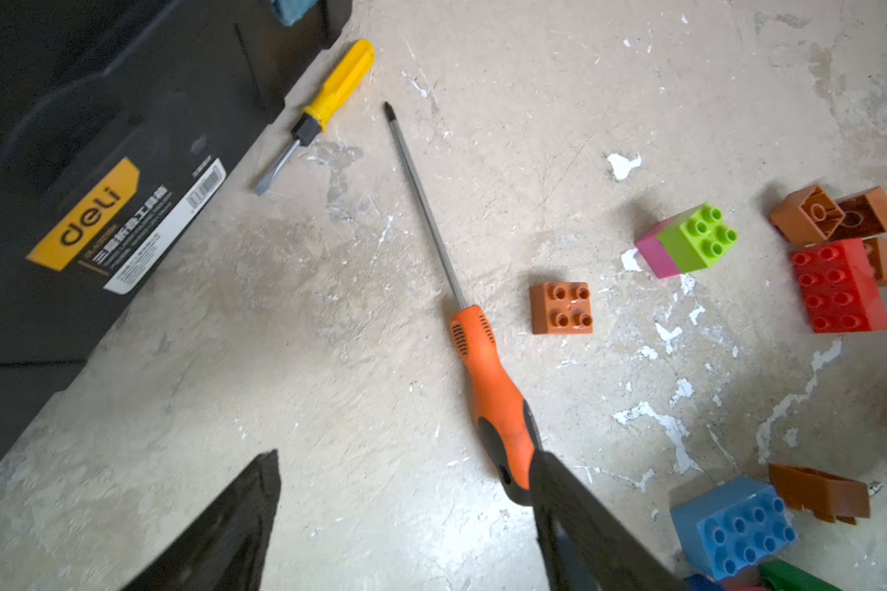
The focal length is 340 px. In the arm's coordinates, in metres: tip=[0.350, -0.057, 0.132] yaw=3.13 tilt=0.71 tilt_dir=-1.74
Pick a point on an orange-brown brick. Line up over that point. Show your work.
Orange-brown brick: at (560, 301)
Spot straight below the gripper: (382, 414)
Offset right in the image ≈ 0.110 m
Offset up in the image ≈ 0.064 m
Image right, in the arm's axes = (cos(yaw), sin(yaw)) = (cos(3.13), sin(3.13)) = (-1.000, 0.012)
Image up, in the arm's axes = (-sin(yaw), cos(yaw)) = (-0.012, -1.000)
Move = offset right * image right + offset up * image up = 0.110 * (-1.000, 0.012) + 0.064 * (-0.012, -1.000) = (-0.111, -0.063) m
New position = tip + move = (0.350, -0.057) + (-0.111, -0.063) = (0.239, -0.120) m
Distance to move = sqrt((-0.111)^2 + (-0.063)^2) = 0.128 m
Lined up before the move (within 0.02 m)? 0.128 >= 0.02, so no
